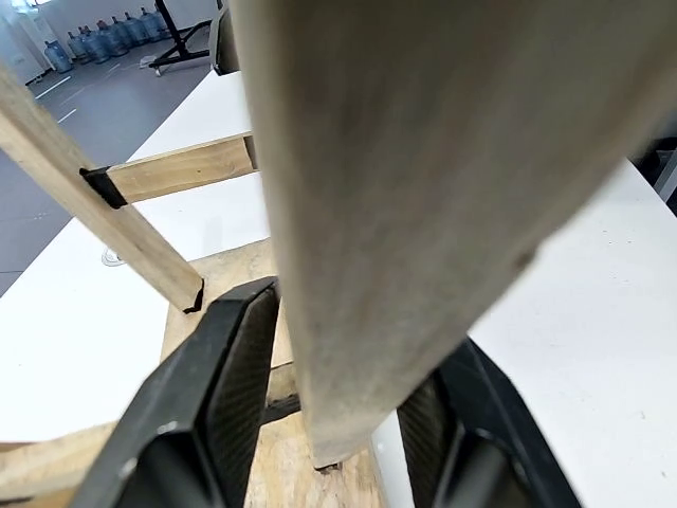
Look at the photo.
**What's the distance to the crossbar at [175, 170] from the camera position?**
Roughly 19.2 centimetres.

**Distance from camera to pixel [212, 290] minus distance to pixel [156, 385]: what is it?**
Roughly 20.8 centimetres.

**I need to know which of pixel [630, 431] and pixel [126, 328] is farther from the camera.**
Pixel [126, 328].

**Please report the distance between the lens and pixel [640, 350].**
Roughly 21.6 centimetres.

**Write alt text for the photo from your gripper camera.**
A black two-fingered gripper reaches around an upright wooden piece of a frame standing on a white table.

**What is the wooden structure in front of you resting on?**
The wooden structure is resting on a white table.

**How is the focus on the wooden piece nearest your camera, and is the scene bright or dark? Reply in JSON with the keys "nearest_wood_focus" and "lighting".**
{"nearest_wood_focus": "blurry", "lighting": "bright"}

